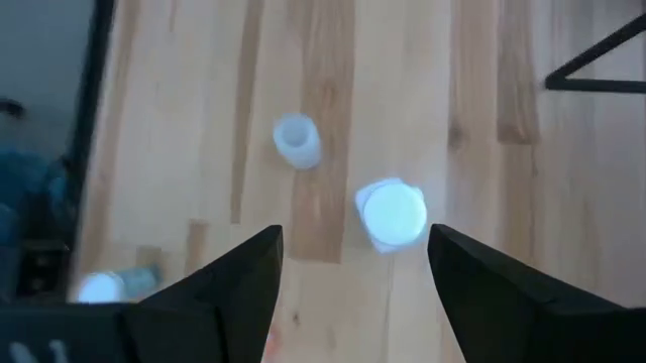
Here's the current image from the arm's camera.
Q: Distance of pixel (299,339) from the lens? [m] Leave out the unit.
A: 0.273
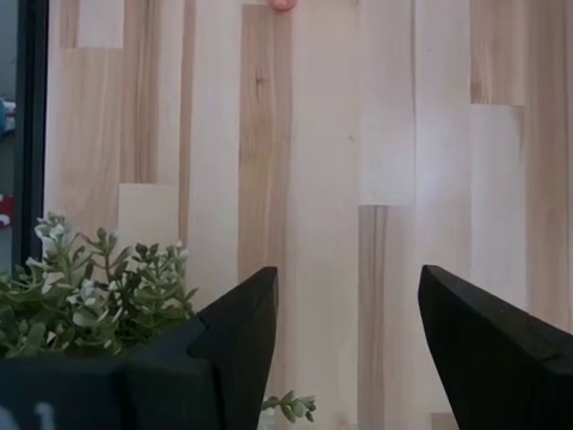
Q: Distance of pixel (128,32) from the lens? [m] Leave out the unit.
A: 0.297
